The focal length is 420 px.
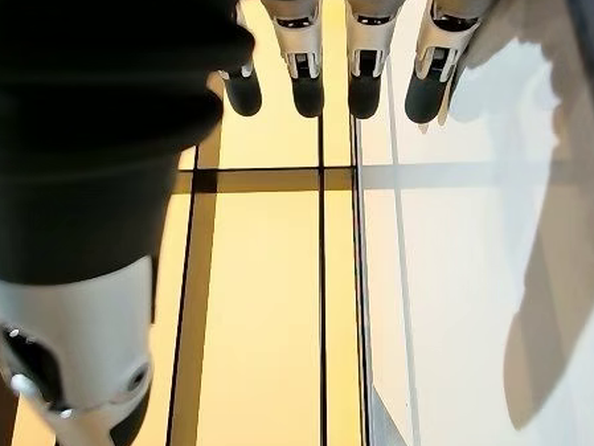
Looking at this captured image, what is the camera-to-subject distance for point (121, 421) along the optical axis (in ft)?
0.25

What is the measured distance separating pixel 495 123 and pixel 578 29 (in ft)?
0.11

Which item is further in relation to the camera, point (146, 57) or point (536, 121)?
point (536, 121)

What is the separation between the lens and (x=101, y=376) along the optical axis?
0.226ft

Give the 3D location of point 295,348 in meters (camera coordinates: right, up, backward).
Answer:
(-0.002, -0.219, -0.733)

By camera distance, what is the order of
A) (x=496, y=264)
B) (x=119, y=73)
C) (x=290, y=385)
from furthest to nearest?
(x=290, y=385), (x=496, y=264), (x=119, y=73)

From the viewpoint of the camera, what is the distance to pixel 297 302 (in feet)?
2.47

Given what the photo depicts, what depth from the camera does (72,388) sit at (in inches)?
2.68

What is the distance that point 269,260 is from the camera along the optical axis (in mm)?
778

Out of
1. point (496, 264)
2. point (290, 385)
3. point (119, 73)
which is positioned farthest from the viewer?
point (290, 385)

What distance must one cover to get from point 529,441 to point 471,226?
0.184ft

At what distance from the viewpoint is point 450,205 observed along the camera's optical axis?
0.14 m

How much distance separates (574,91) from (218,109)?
0.06m

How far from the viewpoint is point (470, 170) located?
0.12 m

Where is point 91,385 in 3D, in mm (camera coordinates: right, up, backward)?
(-33, -26, -69)

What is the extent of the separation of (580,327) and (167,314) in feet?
2.50

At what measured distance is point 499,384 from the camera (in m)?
0.11

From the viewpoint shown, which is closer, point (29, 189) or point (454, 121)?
point (29, 189)

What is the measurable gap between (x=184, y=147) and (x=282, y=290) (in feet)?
2.34

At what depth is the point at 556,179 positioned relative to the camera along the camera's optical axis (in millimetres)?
77

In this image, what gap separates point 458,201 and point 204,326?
68.5cm

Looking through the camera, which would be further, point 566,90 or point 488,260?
point 488,260

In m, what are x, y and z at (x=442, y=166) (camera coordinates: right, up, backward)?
(0.054, 0.021, -0.152)
